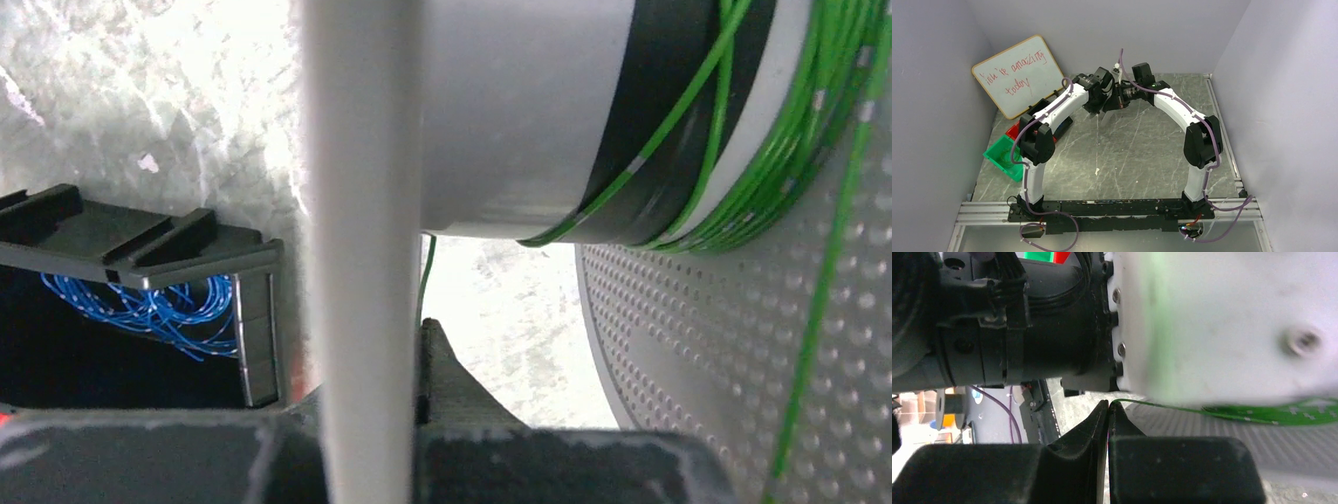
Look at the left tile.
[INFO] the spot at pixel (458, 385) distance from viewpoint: 0.092 m.
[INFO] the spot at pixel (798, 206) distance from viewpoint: 0.085 m.
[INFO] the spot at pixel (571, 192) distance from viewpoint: 0.082 m.
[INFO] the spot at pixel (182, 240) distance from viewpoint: 0.250 m.
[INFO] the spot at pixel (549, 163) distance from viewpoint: 0.078 m.
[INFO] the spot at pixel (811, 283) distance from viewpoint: 0.081 m.
